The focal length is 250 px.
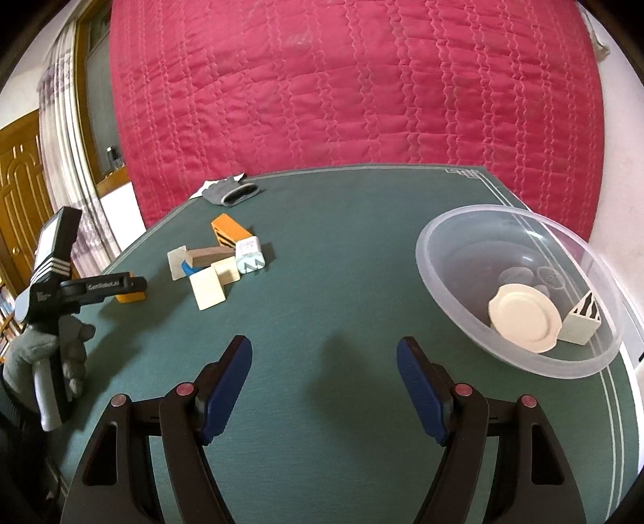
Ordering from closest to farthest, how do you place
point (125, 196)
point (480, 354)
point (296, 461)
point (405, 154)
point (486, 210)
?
point (296, 461) → point (480, 354) → point (486, 210) → point (405, 154) → point (125, 196)

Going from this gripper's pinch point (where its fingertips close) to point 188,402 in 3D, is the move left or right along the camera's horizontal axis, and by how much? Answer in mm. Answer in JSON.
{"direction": "left", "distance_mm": 44}

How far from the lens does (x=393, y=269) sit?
0.772 ft

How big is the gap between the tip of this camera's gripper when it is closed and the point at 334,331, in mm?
59

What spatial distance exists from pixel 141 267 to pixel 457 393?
1.462 feet

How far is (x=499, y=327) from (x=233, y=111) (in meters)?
0.724

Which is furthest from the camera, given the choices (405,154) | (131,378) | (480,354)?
(405,154)

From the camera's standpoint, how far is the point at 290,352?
0.178 meters

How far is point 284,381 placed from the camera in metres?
0.158

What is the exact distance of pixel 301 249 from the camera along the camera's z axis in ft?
0.952

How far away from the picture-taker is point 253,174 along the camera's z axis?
2.104ft

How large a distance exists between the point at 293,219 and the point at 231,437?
298 mm

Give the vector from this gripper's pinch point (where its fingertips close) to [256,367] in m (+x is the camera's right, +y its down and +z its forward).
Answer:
(-0.050, 0.033, 0.041)

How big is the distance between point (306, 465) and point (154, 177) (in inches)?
38.04

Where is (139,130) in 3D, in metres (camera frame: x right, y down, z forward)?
(-0.670, -0.519, 0.608)

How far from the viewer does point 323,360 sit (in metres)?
0.168

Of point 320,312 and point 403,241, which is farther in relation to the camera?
point 403,241

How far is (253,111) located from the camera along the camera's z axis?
53.6 cm

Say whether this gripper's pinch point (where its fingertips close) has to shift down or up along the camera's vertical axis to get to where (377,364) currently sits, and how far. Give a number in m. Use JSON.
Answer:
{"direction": "down", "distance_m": 0.025}

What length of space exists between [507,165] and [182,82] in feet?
3.104

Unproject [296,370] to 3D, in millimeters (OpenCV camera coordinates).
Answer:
(-18, 68, 165)

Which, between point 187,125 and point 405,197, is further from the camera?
point 187,125

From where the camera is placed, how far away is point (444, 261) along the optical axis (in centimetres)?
21.9

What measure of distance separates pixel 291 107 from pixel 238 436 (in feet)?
2.124

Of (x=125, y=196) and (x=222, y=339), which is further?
(x=125, y=196)

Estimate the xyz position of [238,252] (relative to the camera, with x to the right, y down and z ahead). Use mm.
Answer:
(-95, -23, 268)

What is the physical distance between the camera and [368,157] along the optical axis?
1.822ft
